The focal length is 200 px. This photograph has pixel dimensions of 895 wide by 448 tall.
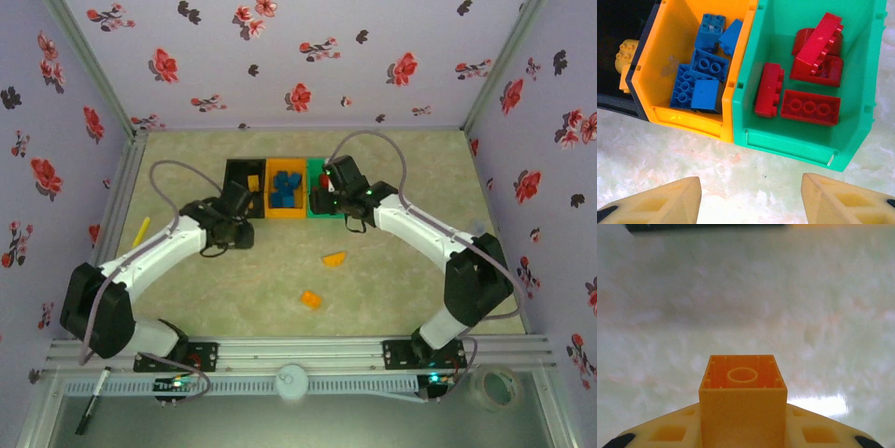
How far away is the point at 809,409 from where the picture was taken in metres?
0.200

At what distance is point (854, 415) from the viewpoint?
0.673 ft

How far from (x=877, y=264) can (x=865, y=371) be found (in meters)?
0.104

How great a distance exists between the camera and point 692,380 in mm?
188

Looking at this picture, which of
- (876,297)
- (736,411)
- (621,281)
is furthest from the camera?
(876,297)

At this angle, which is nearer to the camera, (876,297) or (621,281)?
(621,281)

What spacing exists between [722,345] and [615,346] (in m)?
0.097

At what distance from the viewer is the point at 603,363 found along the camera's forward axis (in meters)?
0.179

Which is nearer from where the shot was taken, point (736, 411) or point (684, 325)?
point (736, 411)

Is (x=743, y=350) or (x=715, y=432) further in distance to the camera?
(x=743, y=350)

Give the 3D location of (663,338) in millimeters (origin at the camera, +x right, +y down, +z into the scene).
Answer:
(-75, 3, 182)

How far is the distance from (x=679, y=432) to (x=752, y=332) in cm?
12.9

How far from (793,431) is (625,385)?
6.86 inches

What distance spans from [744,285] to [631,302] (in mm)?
102

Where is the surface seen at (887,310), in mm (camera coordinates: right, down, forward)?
(138, -25, 199)

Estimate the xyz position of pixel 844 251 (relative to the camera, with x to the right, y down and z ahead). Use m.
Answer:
(0.093, -0.079, 0.190)

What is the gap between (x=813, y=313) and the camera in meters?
0.192

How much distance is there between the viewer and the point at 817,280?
19.0 centimetres

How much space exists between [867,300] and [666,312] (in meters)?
0.191

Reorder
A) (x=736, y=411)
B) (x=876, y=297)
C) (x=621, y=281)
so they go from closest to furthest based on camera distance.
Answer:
(x=736, y=411) < (x=621, y=281) < (x=876, y=297)

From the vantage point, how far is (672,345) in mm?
183

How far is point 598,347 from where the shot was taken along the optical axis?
0.582 feet

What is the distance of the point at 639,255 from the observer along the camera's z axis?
17.4 centimetres
